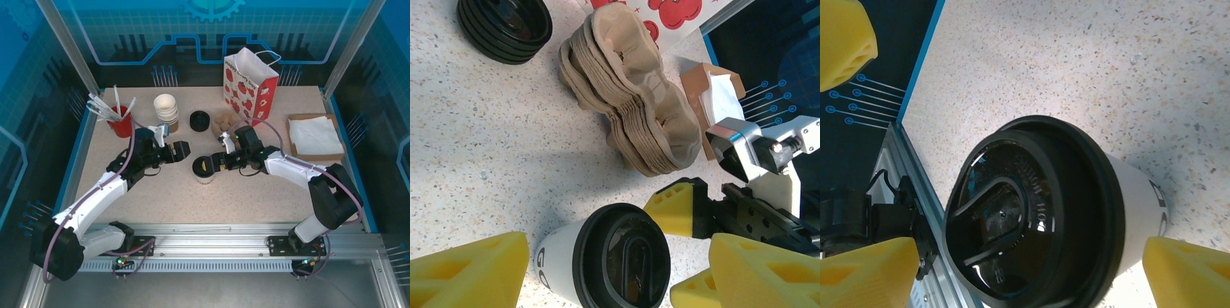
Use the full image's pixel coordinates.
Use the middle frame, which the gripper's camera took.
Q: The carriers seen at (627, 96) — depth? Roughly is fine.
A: In camera coordinates, the carriers seen at (627, 96) has a depth of 29 cm.
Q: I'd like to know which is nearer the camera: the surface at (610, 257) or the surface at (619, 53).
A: Checking the surface at (610, 257) against the surface at (619, 53), the one with less depth is the surface at (610, 257).
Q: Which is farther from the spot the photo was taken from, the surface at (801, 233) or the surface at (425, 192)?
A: For the surface at (801, 233) versus the surface at (425, 192), the deeper object is the surface at (425, 192).
